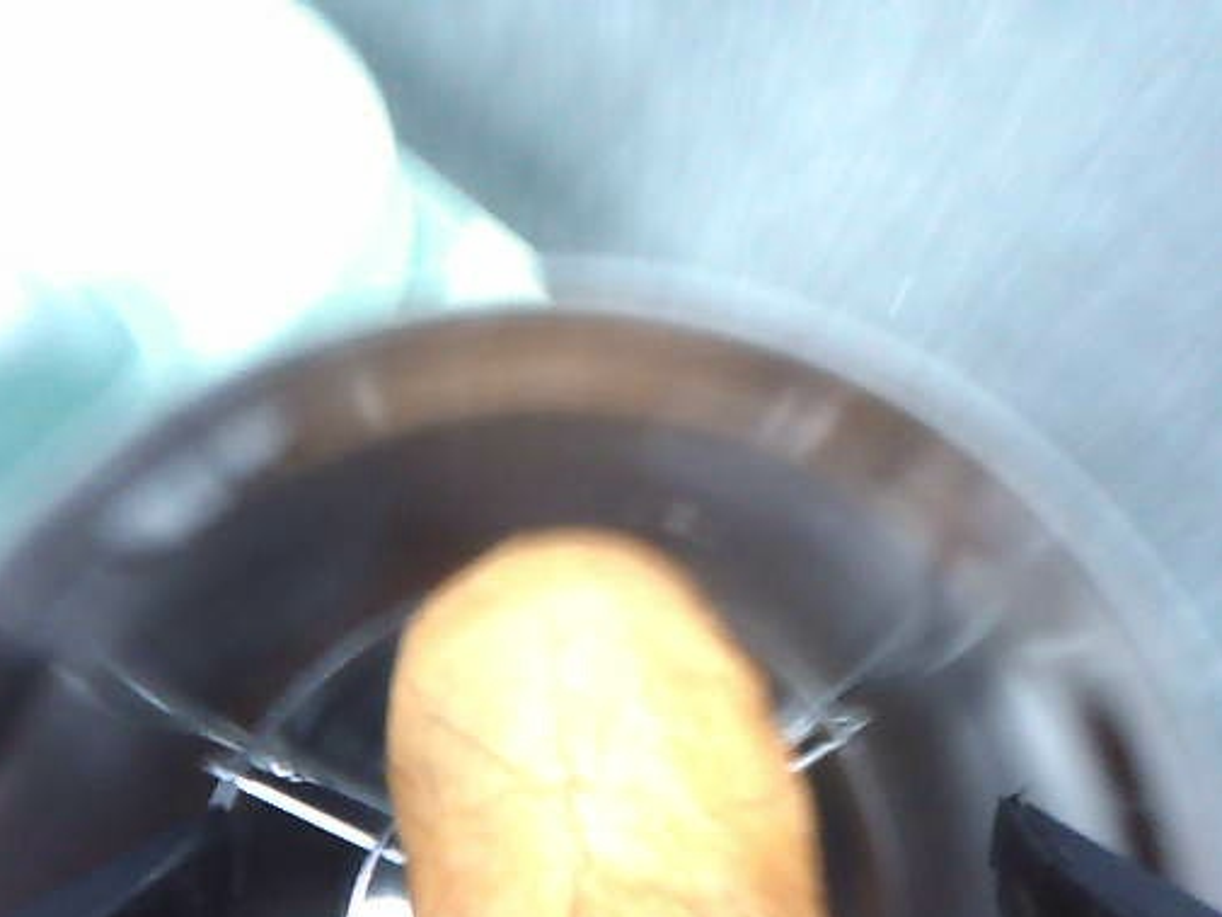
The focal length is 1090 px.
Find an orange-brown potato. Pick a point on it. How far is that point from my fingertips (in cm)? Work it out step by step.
Where the fingertips would meet: pixel (623, 839), depth ≈ 12.3 cm
Orange-brown potato: pixel (611, 848), depth ≈ 12.2 cm
Forward = object depth - fingertip depth = 12.2 - 12.3 = -0.1 cm
Right of the fingertips ≈ -0.1 cm
Down from the fingertips ≈ 0.1 cm
Distance = √(forward² + right² + down²) = √((-0.1)² + (-0.1)² + 0.1²) = 0.2 cm
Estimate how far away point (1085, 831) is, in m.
0.124
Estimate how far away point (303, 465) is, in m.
0.127
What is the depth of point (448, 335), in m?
0.120
